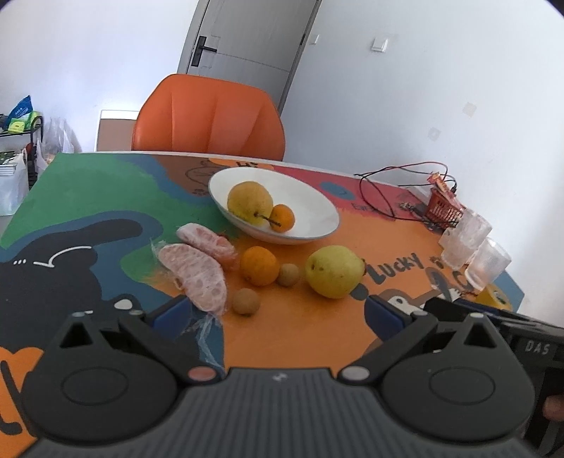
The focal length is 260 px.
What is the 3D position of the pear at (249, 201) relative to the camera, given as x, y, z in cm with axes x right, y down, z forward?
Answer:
(-3.5, -4.1, 31.7)
